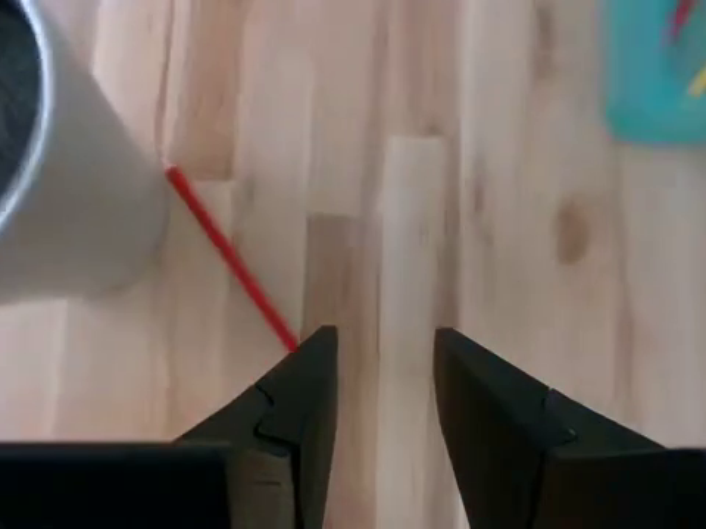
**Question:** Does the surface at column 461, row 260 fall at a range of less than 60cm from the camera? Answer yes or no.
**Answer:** yes

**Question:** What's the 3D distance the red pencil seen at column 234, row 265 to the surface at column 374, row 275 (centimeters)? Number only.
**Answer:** 7.9

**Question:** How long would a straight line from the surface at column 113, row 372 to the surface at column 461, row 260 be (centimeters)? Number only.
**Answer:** 20.3

